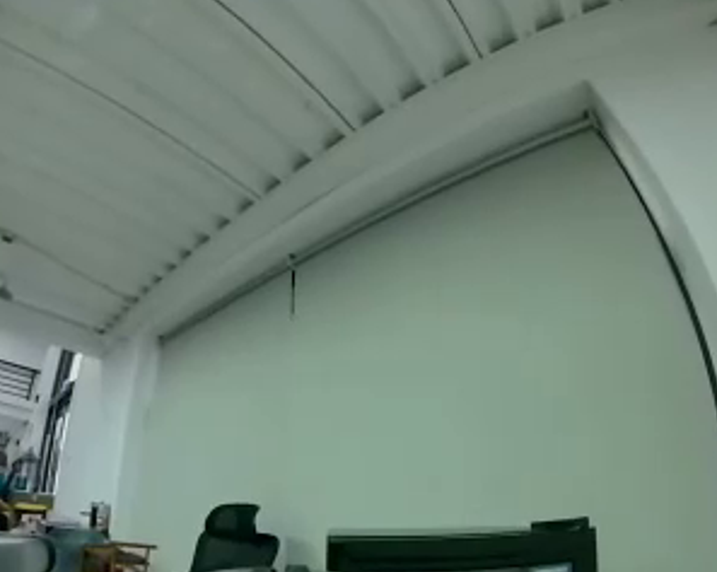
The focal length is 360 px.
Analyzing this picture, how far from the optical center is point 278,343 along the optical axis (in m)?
2.099

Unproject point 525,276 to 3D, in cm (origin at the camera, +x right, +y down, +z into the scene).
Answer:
(66.1, -5.7, 146.1)

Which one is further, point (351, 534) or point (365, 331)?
point (365, 331)

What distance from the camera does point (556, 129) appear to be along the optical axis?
1.653 meters

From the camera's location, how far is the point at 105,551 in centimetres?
164.6

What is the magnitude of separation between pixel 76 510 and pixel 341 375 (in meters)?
3.360

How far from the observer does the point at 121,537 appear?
2027 mm

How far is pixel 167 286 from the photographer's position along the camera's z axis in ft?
9.249

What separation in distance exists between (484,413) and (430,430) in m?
0.219

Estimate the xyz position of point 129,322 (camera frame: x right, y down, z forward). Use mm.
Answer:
(-2236, 261, 3146)

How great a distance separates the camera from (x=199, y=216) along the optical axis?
2438 millimetres

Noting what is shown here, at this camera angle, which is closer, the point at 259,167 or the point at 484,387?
the point at 484,387

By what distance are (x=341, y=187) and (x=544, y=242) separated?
104.1 cm

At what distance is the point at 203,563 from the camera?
1264 mm

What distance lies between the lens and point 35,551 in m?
0.101

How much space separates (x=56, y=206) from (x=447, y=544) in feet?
9.619

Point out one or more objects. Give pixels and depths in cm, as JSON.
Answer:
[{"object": "fridge", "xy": [481, 561], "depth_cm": 38.2}]

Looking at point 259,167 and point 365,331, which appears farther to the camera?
point 259,167
